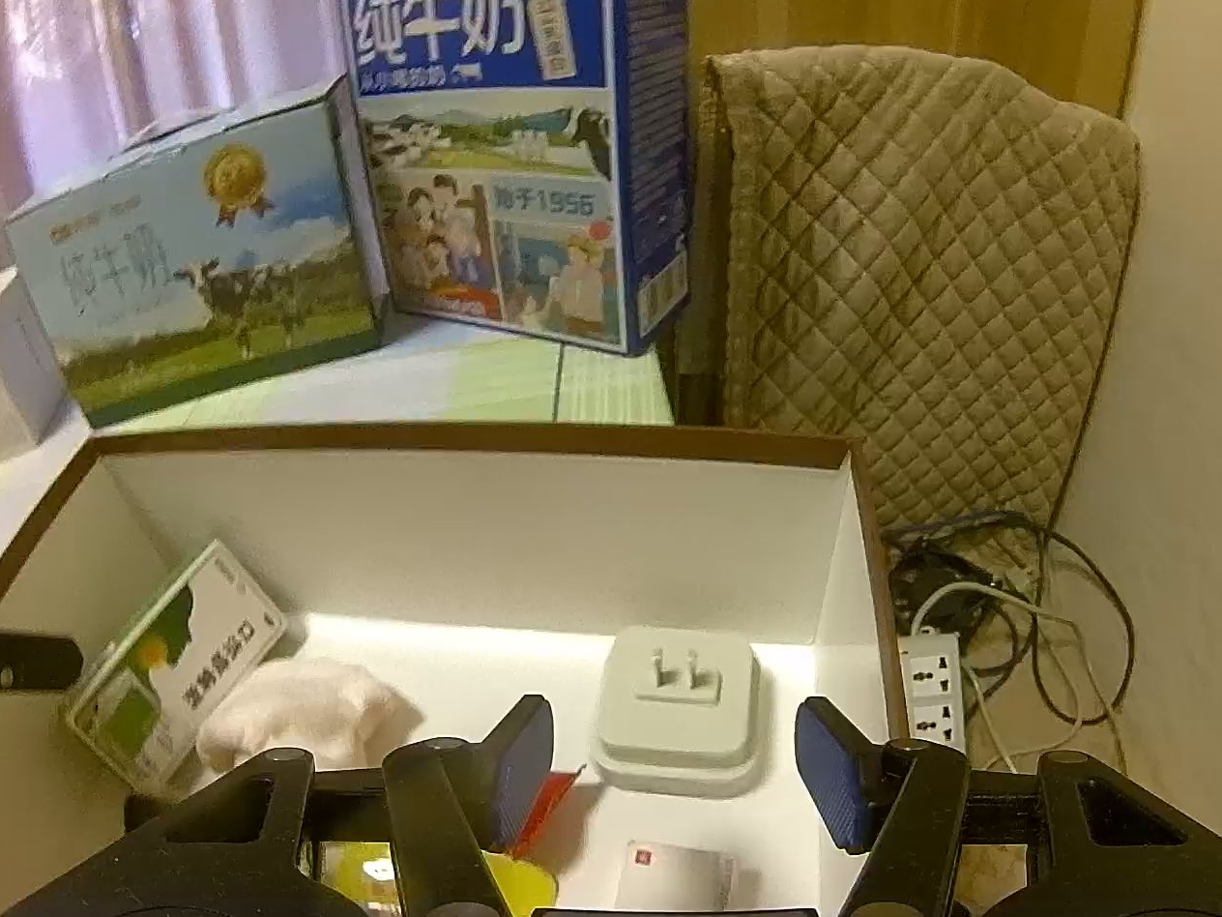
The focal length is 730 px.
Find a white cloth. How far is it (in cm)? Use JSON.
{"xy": [309, 707], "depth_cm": 24.7}
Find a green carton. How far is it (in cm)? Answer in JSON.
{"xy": [174, 654], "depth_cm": 26.4}
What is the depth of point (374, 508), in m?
0.277
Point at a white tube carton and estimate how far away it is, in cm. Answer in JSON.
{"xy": [677, 876], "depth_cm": 22.4}
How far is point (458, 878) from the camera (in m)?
0.064
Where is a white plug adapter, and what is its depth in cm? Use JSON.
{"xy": [682, 707], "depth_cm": 26.9}
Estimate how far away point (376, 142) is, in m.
0.433
